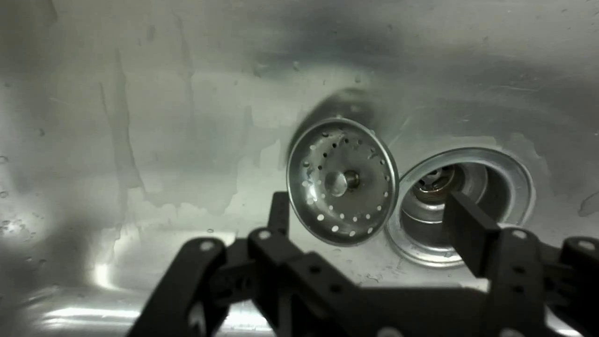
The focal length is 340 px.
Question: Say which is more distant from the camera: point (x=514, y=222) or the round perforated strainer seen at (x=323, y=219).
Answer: Point (x=514, y=222)

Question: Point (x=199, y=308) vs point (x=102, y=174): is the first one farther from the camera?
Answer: No

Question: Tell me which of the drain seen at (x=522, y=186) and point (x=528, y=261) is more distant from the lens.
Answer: The drain seen at (x=522, y=186)

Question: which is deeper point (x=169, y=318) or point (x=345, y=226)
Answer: Point (x=345, y=226)

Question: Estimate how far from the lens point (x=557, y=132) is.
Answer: 238 mm

